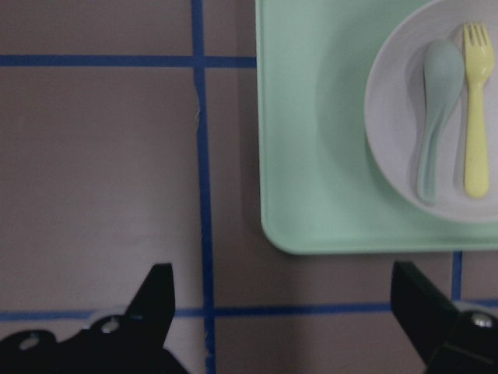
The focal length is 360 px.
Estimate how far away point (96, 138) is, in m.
0.325
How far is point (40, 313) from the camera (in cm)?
33.8
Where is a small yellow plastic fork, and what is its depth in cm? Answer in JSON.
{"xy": [479, 54], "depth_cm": 32.1}
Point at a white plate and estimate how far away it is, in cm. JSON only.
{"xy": [394, 97], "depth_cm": 33.0}
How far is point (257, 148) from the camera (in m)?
0.334
